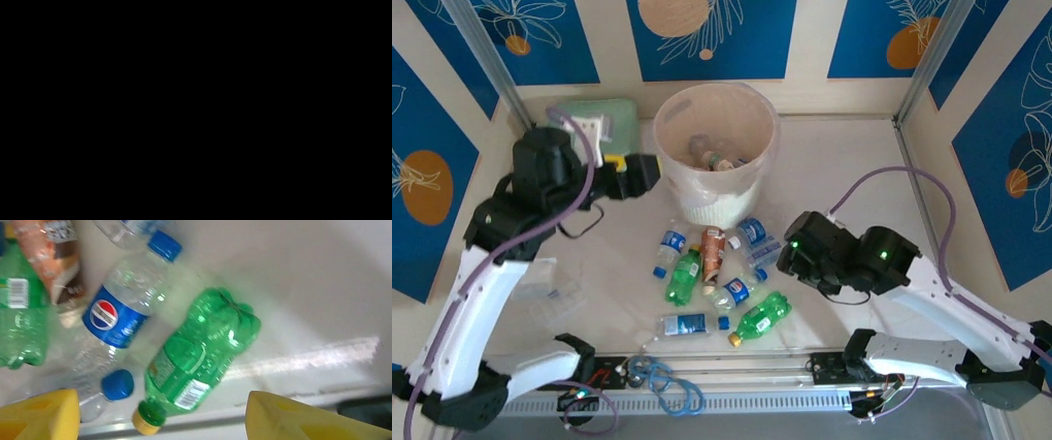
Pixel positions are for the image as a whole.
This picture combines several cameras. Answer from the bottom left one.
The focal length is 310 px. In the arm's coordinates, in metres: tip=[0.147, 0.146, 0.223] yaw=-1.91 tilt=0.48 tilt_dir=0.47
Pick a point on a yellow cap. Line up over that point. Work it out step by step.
Yellow cap: pixel (148, 417)
Going straight down, the gripper lands at: (236, 310)
Error right in the image ≈ -0.080 m
Error up in the image ≈ -0.111 m
Image right, in the arm's axes = (cos(yaw), sin(yaw)) = (cos(-1.91), sin(-1.91)) = (-0.333, -0.943)
Image up, in the arm's axes = (-sin(yaw), cos(yaw)) = (0.943, -0.333)
Move = error right × image right + error up × image up = -0.080 × (-0.333, -0.943) + (-0.111) × (0.943, -0.333) = (-0.078, 0.112) m
New position = tip + move = (0.147, 0.146) + (-0.078, 0.112) = (0.069, 0.258) m
Length of the move = √((-0.078)² + 0.112²) = 0.136 m
Lined up already (within 0.02 m)? 0.136 ≥ 0.02, so no
